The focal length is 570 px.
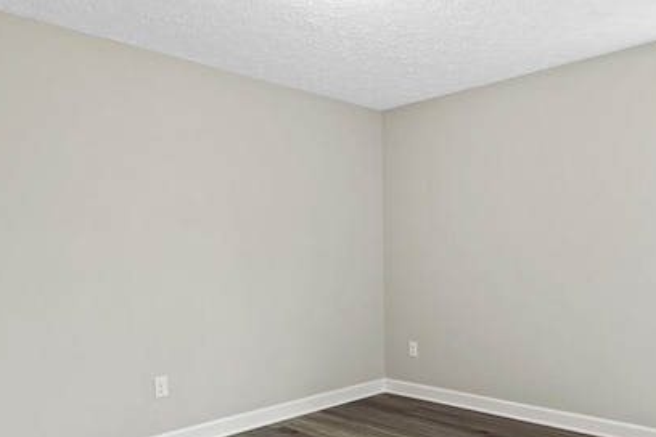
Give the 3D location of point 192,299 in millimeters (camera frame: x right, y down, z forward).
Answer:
(-863, 529, 3760)

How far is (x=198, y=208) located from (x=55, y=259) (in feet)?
2.96

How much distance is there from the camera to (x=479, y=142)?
4.25 metres

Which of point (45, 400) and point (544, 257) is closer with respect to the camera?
point (45, 400)

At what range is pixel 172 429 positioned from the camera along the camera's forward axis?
360 centimetres

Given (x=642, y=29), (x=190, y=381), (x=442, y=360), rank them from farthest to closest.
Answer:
(x=442, y=360) > (x=190, y=381) > (x=642, y=29)

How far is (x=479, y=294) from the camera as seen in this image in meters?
4.21

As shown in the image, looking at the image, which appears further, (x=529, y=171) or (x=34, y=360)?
(x=529, y=171)

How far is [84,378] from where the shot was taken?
3.30m

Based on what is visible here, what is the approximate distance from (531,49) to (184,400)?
309 centimetres

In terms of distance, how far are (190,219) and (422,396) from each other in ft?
7.63

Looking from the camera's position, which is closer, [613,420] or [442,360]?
[613,420]

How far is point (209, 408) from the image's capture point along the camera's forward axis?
378cm

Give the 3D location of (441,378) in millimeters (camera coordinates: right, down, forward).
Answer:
(915, 1290, 4433)

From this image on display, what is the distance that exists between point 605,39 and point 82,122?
3030 mm

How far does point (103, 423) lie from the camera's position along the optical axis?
334cm

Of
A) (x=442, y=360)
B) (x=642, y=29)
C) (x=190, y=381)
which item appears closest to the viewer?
(x=642, y=29)

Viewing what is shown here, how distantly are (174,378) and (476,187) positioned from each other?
2.51 metres

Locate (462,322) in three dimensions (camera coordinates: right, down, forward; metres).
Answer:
(1.05, 0.81, 4.31)

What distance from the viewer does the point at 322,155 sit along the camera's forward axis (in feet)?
15.0

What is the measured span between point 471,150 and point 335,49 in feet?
4.52

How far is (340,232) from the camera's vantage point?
184 inches

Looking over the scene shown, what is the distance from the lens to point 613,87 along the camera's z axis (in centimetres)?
348
